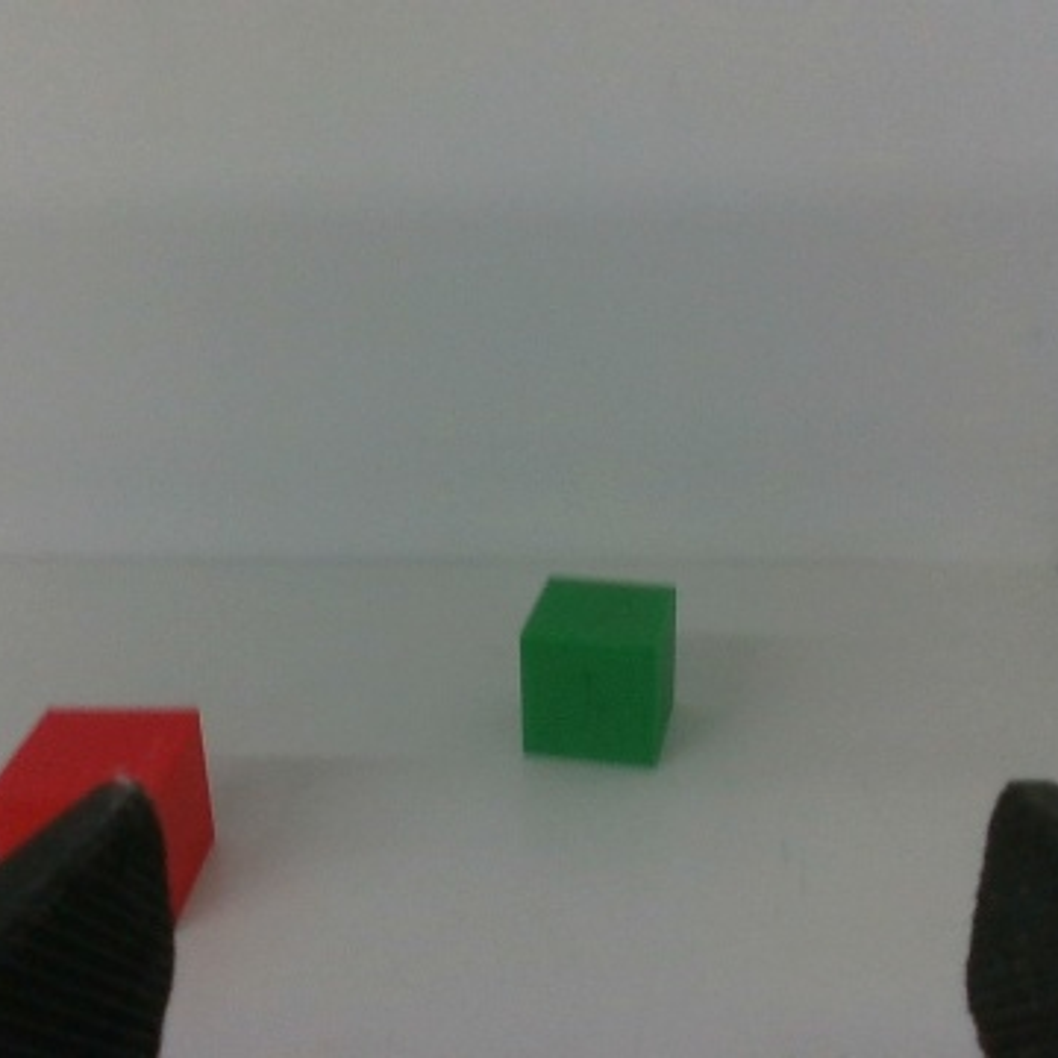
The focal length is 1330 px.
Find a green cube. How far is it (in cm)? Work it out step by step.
Location: (601, 668)
Endpoints: (598, 580), (598, 762)
Span in the image = 762 - 580 = 182 px
True span ~ 6.9 cm
Distance from the camera = focal length * true span / span in the image = 1330 * 6.9 / 182 = 50.4 cm
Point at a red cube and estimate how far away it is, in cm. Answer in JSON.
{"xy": [116, 745], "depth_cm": 41.5}
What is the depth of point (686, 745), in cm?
50.2
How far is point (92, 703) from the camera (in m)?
0.53
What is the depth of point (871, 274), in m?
0.59
